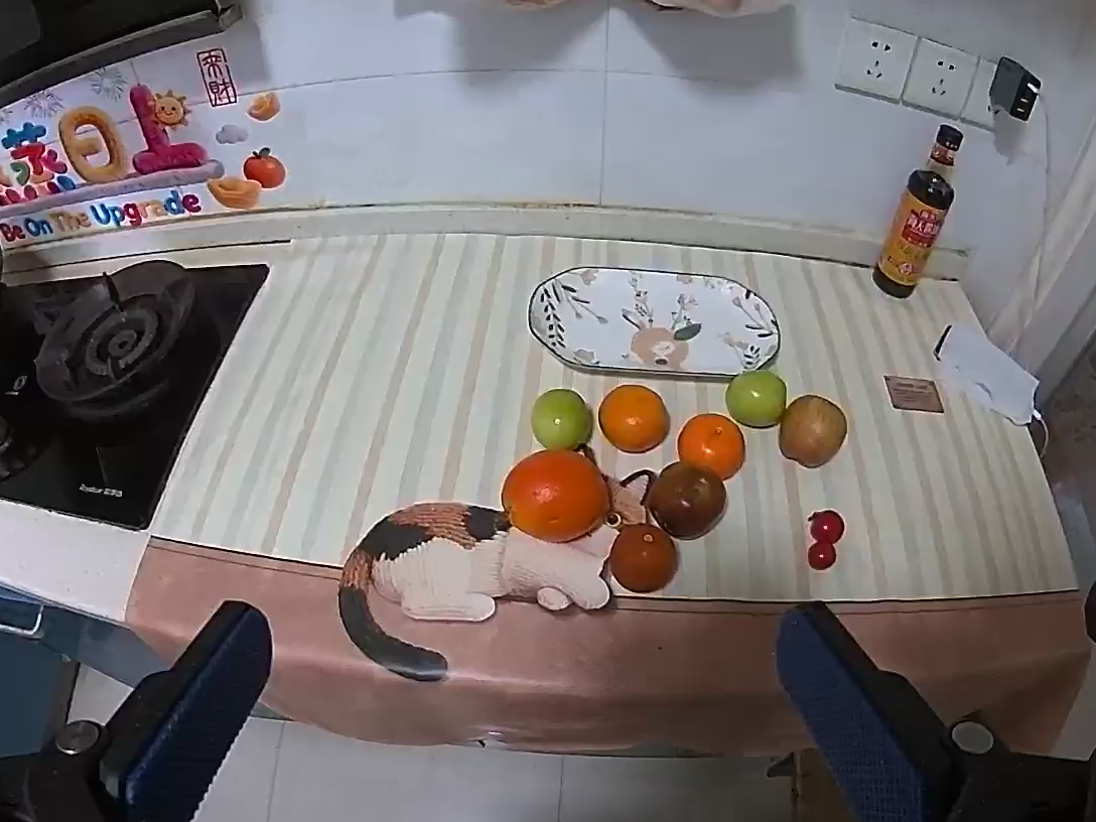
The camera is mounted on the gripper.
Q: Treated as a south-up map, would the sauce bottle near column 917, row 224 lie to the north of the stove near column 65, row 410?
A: No
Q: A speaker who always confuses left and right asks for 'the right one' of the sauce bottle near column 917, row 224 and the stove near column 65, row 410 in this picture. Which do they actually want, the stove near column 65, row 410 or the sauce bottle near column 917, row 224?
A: The stove
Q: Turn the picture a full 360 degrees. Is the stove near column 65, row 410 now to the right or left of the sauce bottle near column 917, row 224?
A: Left
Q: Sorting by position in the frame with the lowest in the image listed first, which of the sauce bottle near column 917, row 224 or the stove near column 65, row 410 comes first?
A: The stove
